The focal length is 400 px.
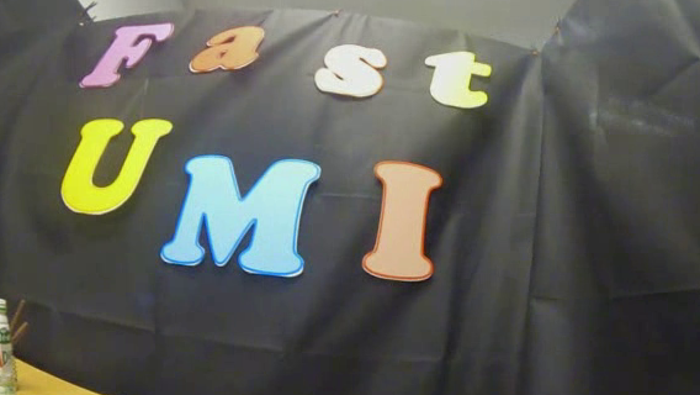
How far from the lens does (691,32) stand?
449 millimetres

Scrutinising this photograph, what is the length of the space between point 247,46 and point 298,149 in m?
0.389

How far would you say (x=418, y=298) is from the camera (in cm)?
67.0

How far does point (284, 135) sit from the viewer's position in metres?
0.807

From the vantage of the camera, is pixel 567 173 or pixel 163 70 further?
pixel 163 70

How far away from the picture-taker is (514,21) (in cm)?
69.8

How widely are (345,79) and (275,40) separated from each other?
247 mm

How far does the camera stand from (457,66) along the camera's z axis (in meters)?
0.790

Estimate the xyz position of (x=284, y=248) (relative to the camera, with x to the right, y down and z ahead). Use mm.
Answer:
(-120, 100, 717)

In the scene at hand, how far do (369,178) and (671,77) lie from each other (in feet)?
1.914

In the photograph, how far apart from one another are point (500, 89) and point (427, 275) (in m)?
0.448

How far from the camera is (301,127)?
81.0cm

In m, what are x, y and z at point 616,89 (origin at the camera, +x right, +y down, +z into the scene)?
(0.441, -0.248, 0.581)

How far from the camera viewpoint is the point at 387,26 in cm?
86.9

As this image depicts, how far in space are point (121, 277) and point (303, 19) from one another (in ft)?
2.525

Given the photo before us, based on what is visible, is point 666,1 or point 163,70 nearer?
point 666,1

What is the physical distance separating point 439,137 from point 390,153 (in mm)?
103

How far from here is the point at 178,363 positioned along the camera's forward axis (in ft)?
2.178

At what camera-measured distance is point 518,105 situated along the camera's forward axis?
741mm

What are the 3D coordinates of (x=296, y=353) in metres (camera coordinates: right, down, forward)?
(-0.106, 0.300, 0.652)
